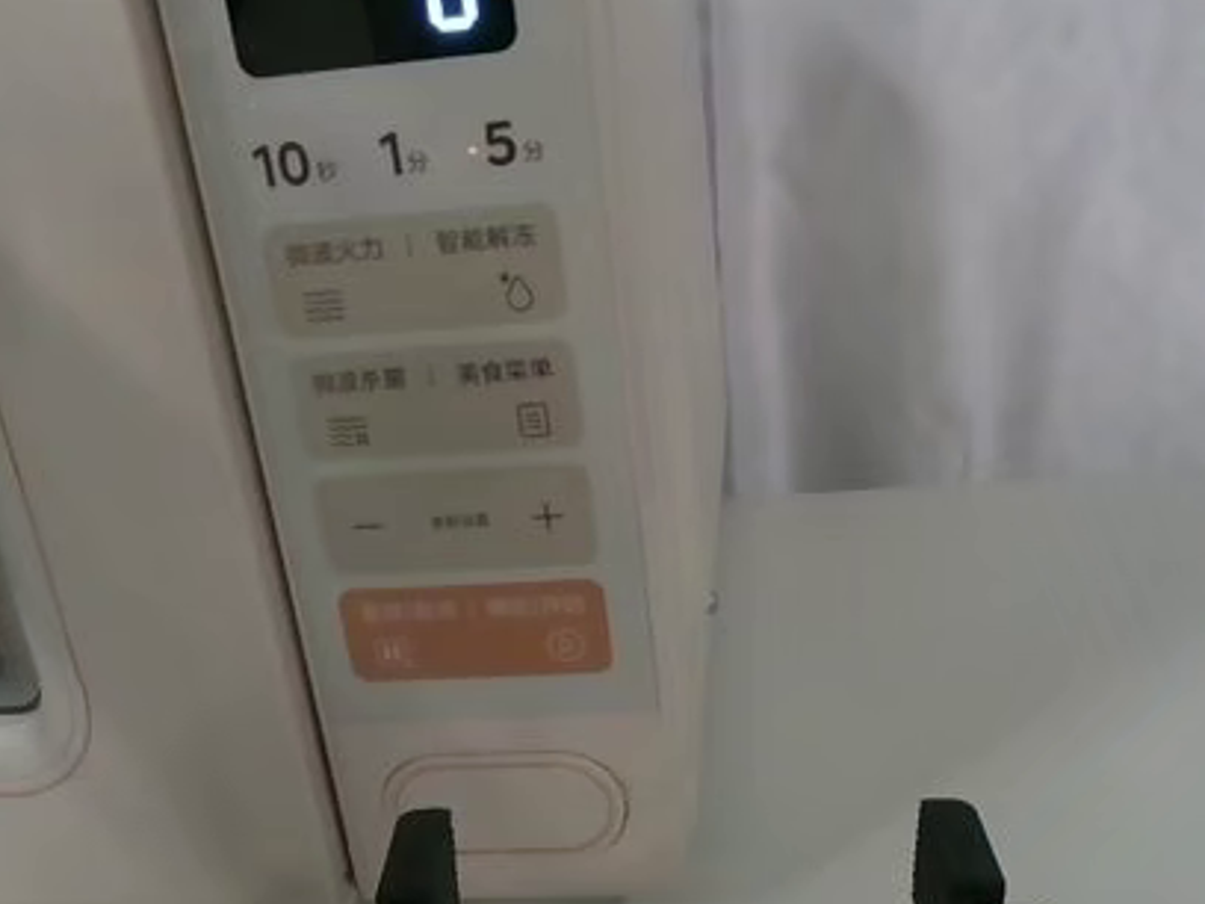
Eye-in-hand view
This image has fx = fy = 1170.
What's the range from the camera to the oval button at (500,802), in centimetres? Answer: That's 26.9 cm.
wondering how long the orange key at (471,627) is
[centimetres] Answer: My estimate is 5.8 cm.
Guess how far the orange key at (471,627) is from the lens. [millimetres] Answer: 252 mm, roughly.
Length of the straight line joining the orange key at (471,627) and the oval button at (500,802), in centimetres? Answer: Estimated: 4.7 cm.
